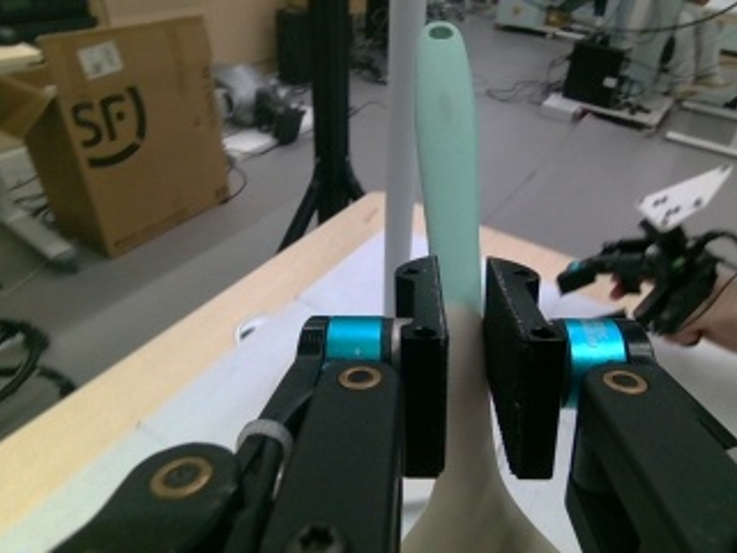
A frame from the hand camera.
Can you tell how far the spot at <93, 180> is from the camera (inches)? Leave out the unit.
60.7
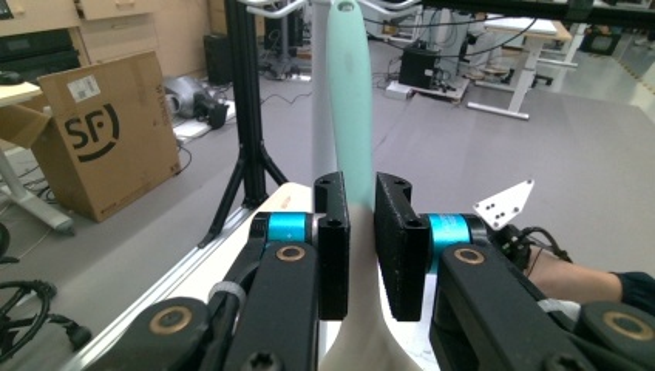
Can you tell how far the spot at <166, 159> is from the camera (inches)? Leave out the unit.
70.1
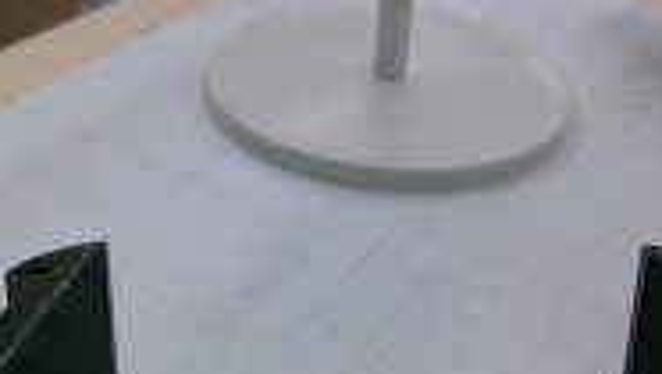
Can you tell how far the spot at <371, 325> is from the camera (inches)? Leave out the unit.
11.8
